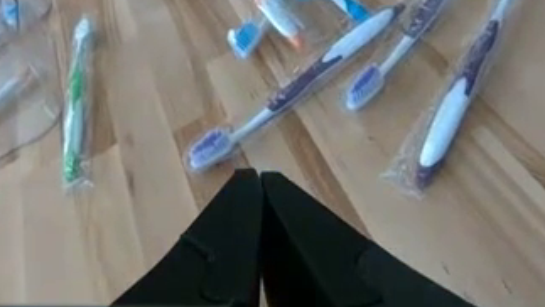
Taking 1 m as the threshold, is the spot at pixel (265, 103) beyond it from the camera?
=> no
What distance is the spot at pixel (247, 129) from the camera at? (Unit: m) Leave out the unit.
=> 0.376
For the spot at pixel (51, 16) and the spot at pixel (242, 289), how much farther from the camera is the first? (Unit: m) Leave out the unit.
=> 0.497
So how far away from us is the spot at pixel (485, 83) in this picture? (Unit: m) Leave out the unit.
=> 0.338
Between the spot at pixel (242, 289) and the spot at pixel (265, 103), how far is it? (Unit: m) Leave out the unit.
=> 0.328
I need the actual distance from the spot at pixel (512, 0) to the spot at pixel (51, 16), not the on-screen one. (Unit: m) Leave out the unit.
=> 0.443
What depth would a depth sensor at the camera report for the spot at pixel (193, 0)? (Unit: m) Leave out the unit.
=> 0.487
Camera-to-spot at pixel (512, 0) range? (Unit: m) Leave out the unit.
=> 0.359
